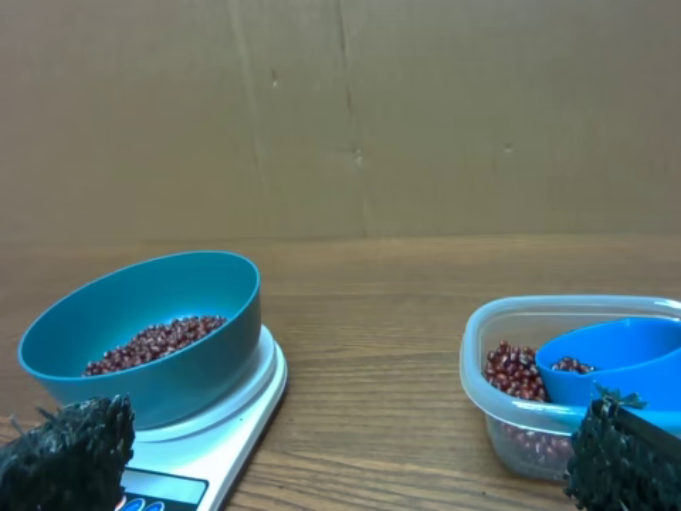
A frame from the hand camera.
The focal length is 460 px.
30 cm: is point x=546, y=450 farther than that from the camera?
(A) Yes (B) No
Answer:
(B) No
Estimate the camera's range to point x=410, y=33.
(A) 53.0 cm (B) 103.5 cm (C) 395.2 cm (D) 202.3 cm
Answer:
(A) 53.0 cm
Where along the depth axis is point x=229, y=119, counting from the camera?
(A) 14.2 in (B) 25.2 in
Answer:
(B) 25.2 in
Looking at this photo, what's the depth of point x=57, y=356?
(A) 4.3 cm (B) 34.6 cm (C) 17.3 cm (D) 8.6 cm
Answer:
(B) 34.6 cm
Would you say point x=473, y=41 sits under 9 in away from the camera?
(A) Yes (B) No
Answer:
(B) No
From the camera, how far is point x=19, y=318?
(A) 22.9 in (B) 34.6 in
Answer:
(A) 22.9 in
